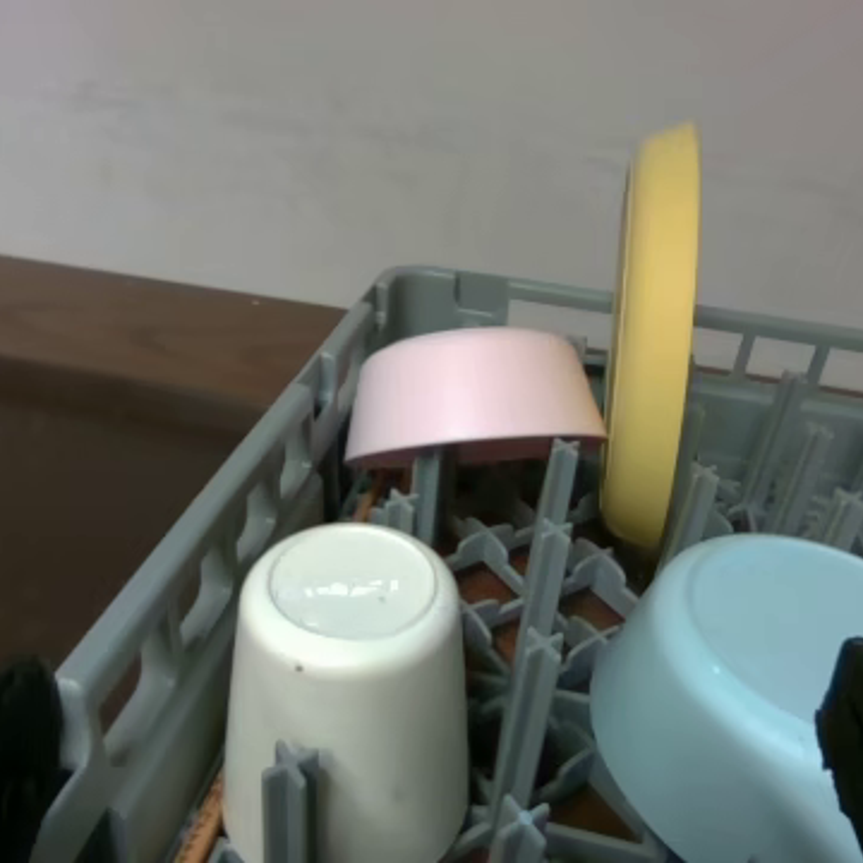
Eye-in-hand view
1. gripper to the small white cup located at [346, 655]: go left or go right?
It's left for the small white cup located at [346, 655].
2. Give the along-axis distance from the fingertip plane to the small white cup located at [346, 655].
7.3cm.
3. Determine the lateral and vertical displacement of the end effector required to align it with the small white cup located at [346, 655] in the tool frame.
In gripper coordinates, pointing the fingers straight at the small white cup located at [346, 655] calls for a shift of 1.9cm to the left and 5.5cm down.
